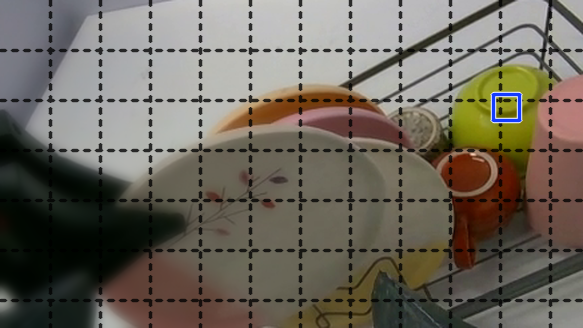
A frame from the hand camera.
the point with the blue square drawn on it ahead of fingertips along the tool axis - 29.4cm
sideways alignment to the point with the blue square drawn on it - right 23.0cm
